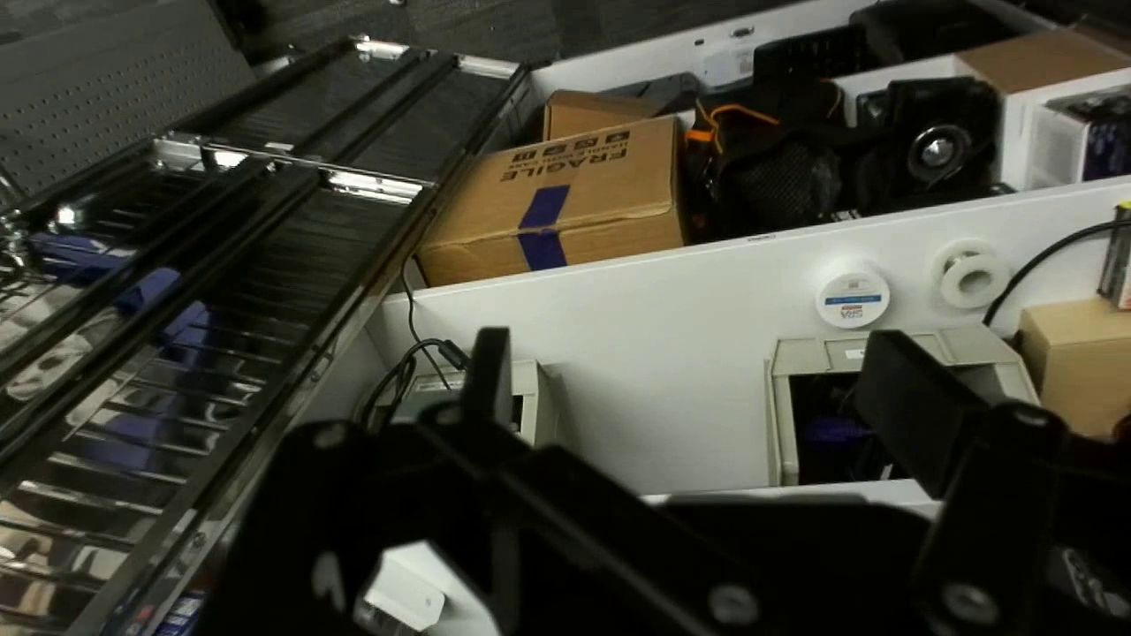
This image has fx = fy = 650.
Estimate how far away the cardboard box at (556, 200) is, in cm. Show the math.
Real size ≈ 32.7 cm
Opposite edges: (437, 220), (676, 181)
Size in the image = √((676 - 437)² + (220 - 181)²) = 242 px
Distance = focal length · real size / size in the image = 650 · 32.7 / 242 = 87.8 cm
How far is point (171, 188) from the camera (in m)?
0.845
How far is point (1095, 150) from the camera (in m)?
0.625
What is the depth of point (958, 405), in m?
0.125
